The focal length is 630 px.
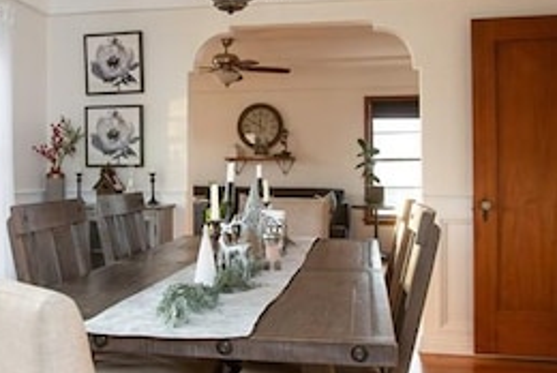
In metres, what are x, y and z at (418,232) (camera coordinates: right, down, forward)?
(0.42, 0.14, 1.91)

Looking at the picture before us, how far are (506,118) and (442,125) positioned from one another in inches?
15.2

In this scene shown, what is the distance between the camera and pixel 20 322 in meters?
1.01

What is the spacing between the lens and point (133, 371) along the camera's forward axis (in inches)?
81.9

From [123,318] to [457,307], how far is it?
2851 mm

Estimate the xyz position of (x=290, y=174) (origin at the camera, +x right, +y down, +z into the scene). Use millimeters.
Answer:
(126, -154, 7833)

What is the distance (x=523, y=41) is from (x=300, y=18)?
1.38m

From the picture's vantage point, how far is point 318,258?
274 cm

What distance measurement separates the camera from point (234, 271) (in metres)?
2.14

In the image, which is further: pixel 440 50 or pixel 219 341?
pixel 440 50

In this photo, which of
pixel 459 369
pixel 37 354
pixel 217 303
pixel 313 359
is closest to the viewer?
pixel 37 354

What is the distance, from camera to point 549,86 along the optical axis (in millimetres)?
3842

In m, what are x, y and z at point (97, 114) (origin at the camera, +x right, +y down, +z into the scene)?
(-1.29, -0.51, 4.35)

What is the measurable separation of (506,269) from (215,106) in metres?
4.79

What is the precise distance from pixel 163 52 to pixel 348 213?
3910mm

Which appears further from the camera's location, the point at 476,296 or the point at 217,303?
the point at 476,296

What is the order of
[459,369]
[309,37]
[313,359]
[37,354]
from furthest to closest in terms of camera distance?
[309,37] → [459,369] → [313,359] → [37,354]

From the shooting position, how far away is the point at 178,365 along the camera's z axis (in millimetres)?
2137

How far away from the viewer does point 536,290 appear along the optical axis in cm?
388

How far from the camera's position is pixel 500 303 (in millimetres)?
3912

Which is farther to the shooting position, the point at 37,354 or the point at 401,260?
the point at 401,260

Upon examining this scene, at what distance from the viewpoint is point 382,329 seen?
1616mm

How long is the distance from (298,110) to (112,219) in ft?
16.6
